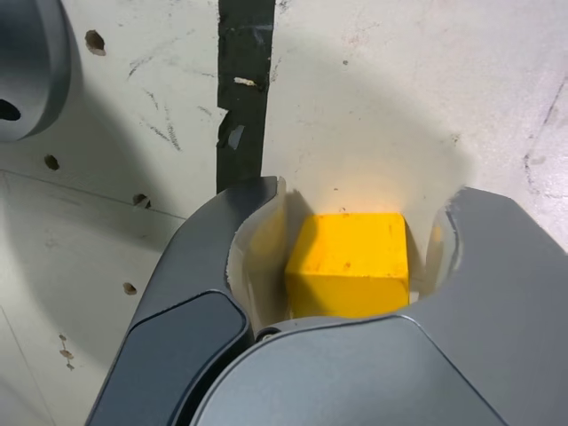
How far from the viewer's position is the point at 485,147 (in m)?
0.119

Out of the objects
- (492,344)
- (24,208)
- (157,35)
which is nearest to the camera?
(492,344)

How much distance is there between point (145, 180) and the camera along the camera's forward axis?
16.4 cm

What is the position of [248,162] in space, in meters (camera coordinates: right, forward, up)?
(-0.014, 0.145, 0.021)

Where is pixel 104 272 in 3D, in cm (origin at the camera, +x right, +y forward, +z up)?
(-10.7, 20.7, -3.6)

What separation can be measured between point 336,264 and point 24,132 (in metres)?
0.149

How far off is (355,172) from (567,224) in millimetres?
78

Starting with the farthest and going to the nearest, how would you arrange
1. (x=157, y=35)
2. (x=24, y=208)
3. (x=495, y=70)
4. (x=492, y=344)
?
1. (x=24, y=208)
2. (x=157, y=35)
3. (x=495, y=70)
4. (x=492, y=344)

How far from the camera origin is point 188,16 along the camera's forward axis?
123mm

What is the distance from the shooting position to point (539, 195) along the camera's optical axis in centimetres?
12.2

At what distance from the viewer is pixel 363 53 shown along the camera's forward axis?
4.50 inches

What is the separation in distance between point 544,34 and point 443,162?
4.6 cm

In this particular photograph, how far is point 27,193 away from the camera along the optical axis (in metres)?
0.190

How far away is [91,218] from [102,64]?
85mm

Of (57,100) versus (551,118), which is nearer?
(551,118)

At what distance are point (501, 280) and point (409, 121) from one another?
71 millimetres

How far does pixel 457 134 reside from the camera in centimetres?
11.9

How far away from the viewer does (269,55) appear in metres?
0.122

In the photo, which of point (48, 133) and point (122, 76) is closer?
point (122, 76)

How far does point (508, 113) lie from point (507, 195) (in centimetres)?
3.0

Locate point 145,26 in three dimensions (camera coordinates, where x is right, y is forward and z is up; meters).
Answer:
(-0.051, 0.128, 0.070)

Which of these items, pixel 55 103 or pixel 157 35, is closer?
pixel 157 35

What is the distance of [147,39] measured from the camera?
130mm
